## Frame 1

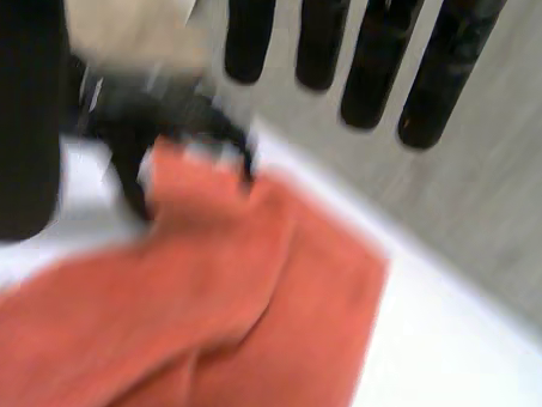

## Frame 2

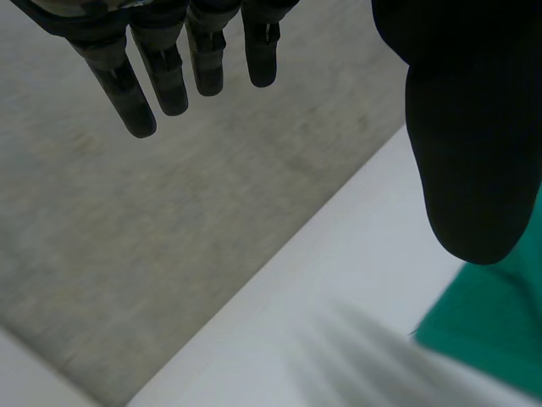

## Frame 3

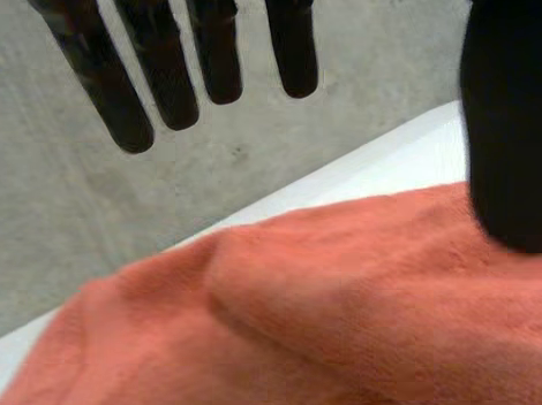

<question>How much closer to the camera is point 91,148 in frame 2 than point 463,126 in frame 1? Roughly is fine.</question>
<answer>128 millimeters.</answer>
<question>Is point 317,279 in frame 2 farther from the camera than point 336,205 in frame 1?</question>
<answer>No.</answer>
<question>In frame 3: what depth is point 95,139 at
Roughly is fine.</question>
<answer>Roughly 547 millimeters.</answer>
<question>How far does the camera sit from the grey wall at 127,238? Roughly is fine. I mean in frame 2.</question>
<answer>Roughly 624 millimeters.</answer>
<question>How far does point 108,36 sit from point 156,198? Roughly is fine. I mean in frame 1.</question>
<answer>Roughly 213 millimeters.</answer>
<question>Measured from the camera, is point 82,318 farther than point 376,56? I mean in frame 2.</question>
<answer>No.</answer>
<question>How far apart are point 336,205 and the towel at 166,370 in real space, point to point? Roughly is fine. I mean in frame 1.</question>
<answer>Roughly 416 millimeters.</answer>
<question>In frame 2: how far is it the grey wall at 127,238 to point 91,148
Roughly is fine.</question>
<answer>Roughly 178 millimeters.</answer>
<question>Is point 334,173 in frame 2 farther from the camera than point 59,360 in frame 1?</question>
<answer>Yes.</answer>
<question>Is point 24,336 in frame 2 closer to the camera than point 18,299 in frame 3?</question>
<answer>No.</answer>
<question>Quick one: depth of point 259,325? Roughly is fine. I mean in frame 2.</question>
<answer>Roughly 489 millimeters.</answer>
